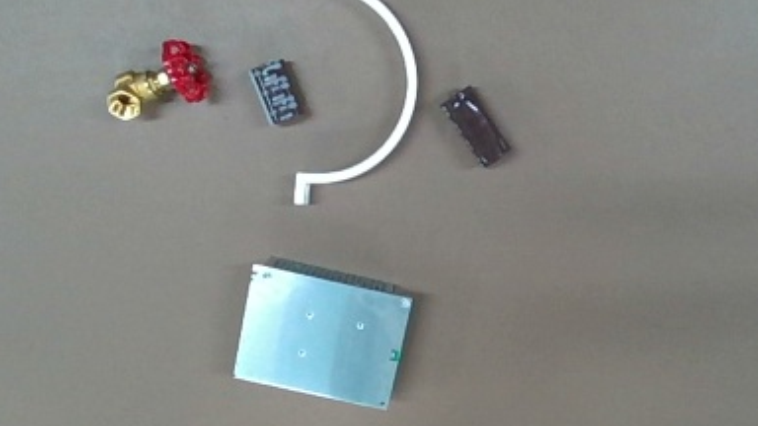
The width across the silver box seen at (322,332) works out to 12.8 cm.
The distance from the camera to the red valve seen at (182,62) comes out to 58.2 cm.
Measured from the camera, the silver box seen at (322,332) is 62.0 cm away.
